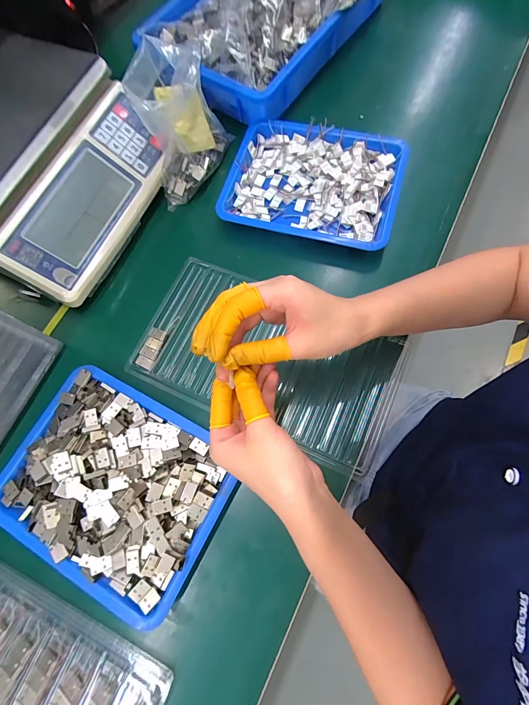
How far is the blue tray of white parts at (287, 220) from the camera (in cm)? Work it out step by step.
Edges: (232, 164), (398, 199)
Real size ≈ 22.0 cm
Size in pixels = √((398 − 232)² + (199 − 164)²) = 170 px
Focal length ≈ 330 px
Depth = focal length × real size ÷ size in pixels = 330 × 22.0 ÷ 170 = 42.7 cm
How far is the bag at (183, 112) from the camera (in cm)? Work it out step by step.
Edges: (145, 35), (201, 186)
Real size ≈ 19.9 cm
Size in pixels = √((201 − 145)² + (186 − 35)²) = 161 px
Depth = focal length × real size ÷ size in pixels = 330 × 19.9 ÷ 161 = 40.8 cm
